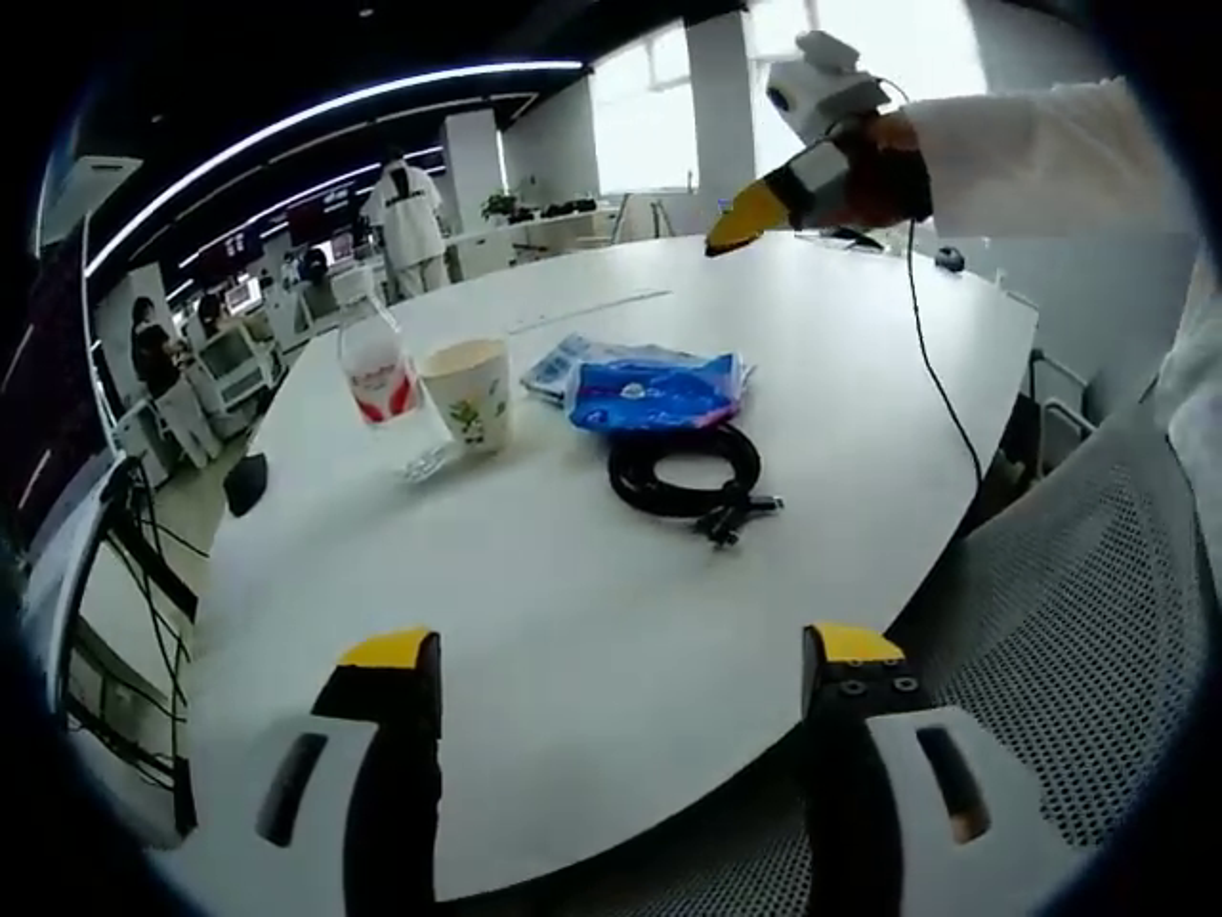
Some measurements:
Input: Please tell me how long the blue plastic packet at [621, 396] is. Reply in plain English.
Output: I'd guess 5.4 inches.
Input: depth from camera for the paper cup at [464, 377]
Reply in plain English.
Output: Looks like 10.9 inches.
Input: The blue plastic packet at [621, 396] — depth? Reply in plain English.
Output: It's 12.6 inches away.
